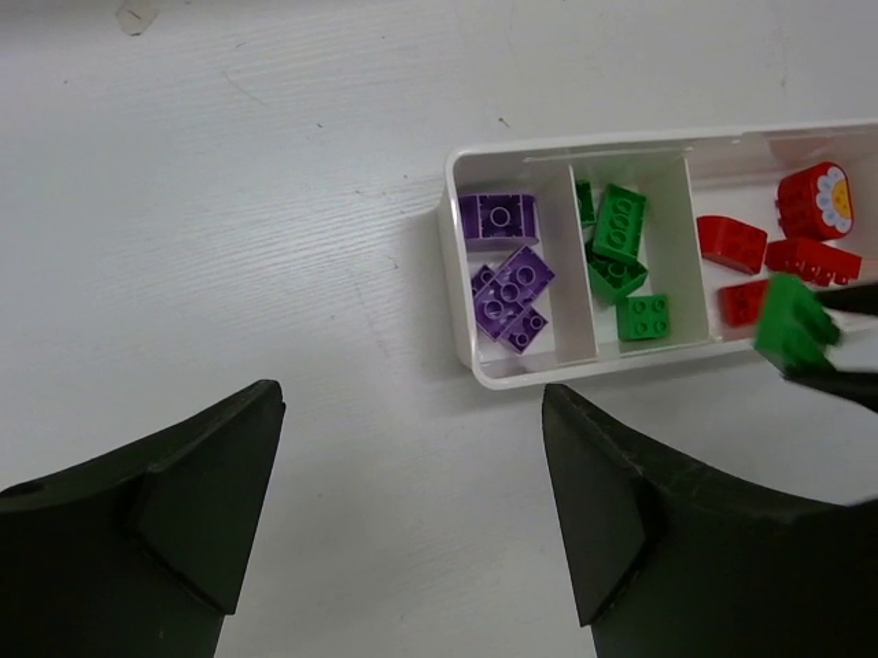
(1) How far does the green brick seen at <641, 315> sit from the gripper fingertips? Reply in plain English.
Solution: Estimated at 304 mm.
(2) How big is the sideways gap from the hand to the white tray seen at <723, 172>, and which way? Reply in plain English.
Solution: Roughly 242 mm to the right for the white tray seen at <723, 172>.
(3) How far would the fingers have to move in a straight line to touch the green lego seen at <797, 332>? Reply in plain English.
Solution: My estimate: 169 mm.
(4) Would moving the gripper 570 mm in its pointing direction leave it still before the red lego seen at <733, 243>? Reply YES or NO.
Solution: NO
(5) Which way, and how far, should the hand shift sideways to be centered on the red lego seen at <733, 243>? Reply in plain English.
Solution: Just about 244 mm to the right.
